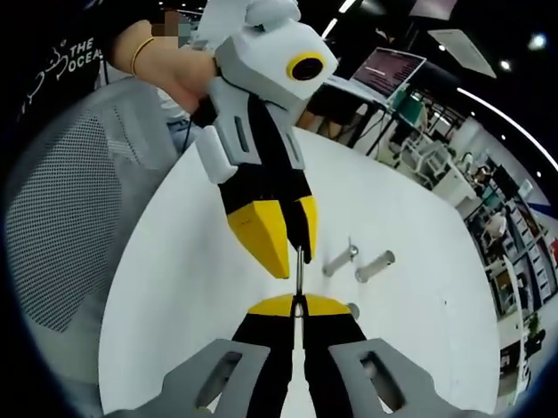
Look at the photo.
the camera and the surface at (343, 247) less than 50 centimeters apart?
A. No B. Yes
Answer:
B
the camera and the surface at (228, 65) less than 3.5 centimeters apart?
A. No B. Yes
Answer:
A
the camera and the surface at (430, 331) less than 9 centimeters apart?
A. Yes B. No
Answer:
B
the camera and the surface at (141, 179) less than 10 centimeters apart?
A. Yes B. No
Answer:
B
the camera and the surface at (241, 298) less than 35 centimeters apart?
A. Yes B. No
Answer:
A
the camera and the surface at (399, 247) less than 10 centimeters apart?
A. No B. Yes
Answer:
A
